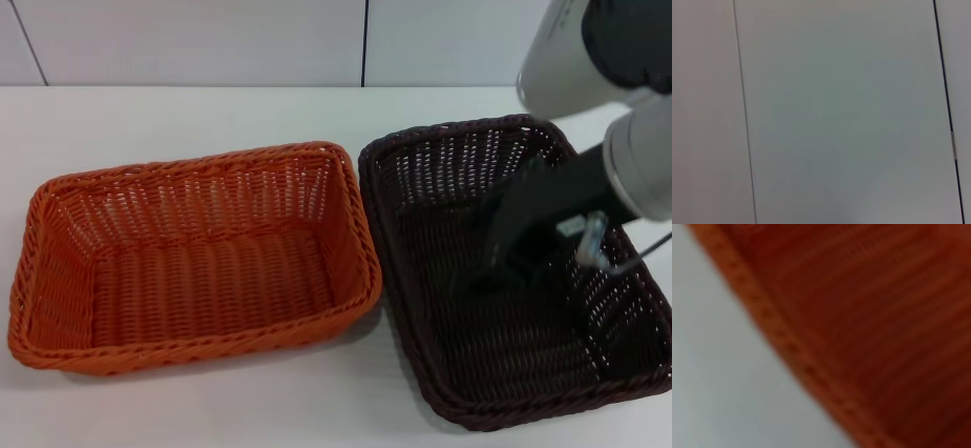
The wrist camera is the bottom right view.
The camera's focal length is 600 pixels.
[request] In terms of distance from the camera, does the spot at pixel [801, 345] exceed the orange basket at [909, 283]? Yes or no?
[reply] No.
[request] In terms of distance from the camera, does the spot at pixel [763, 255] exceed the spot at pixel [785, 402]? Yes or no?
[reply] Yes.
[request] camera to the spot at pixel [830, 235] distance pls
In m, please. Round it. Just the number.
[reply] 0.45
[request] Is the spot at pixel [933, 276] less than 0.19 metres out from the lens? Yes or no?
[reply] No.
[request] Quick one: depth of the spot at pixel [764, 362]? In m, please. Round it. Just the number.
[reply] 0.40
